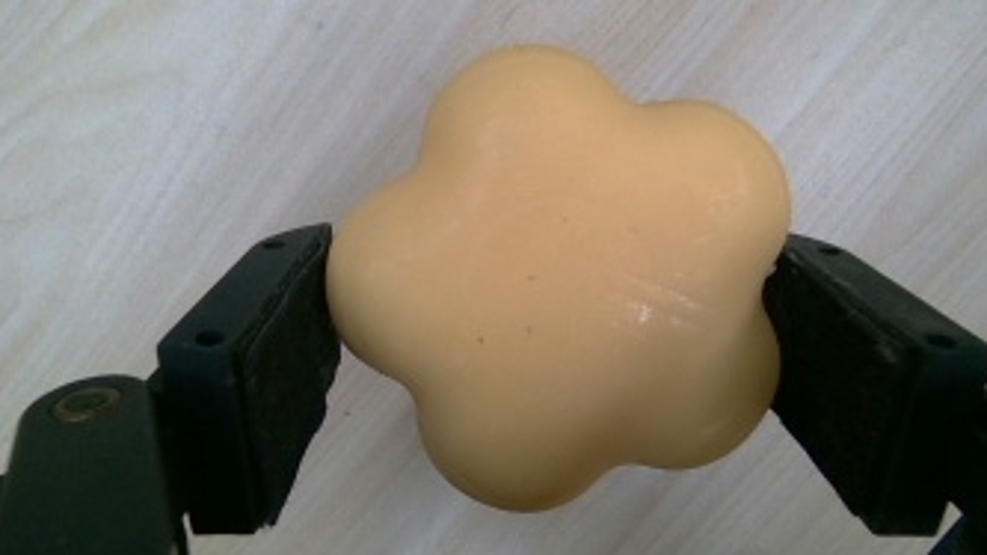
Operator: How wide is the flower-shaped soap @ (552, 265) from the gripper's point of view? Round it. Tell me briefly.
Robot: 2 in, roughly.
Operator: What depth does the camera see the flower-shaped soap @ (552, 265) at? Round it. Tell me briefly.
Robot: Close to 3 in.
